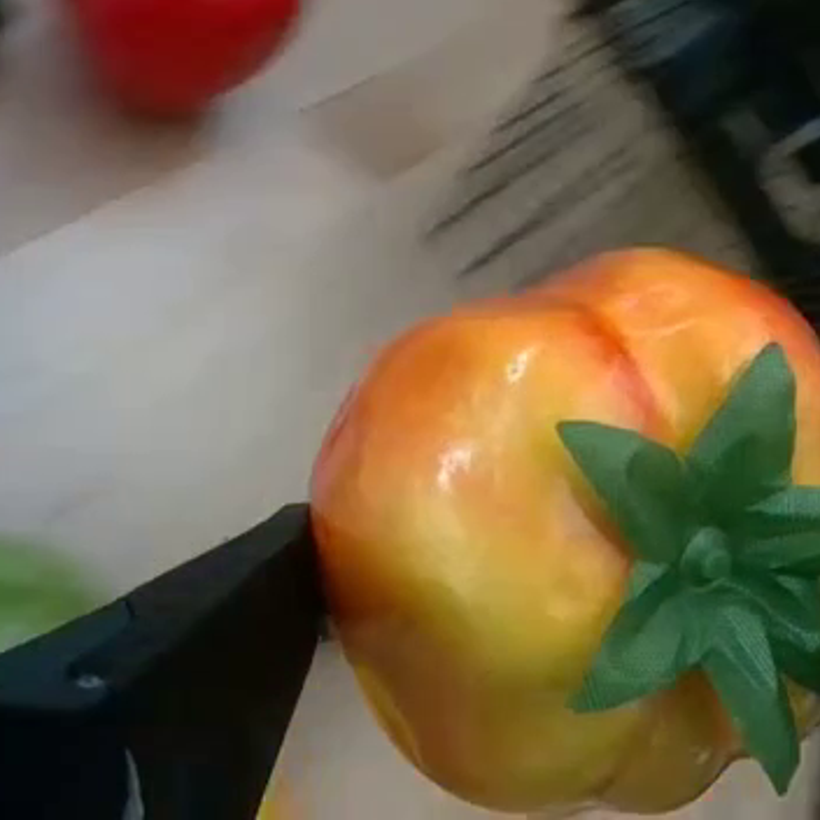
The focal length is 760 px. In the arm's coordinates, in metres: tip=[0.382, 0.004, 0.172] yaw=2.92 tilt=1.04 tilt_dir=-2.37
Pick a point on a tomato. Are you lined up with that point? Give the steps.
Tomato: at (595, 529)
Where the gripper would land if lowered straight down: (565, 540)
Error right in the image ≈ -0.017 m (measured parallel to the ground, though from here the point appears right of the landing spot)
Error up in the image ≈ -0.007 m
Image right, in the arm's axes = (cos(yaw), sin(yaw)) = (cos(2.92), sin(2.92)) = (-0.976, 0.220)
Image up, in the arm's axes = (-sin(yaw), cos(yaw)) = (-0.220, -0.976)
Move = error right × image right + error up × image up = -0.017 × (-0.976, 0.220) + (-0.007) × (-0.220, -0.976) = (0.018, 0.003) m
New position = tip + move = (0.382, 0.004) + (0.018, 0.003) = (0.400, 0.007) m
Distance to move = √(0.018² + 0.003²) = 0.018 m
Lined up (within 0.02 m)? 0.018 < 0.02, so yes
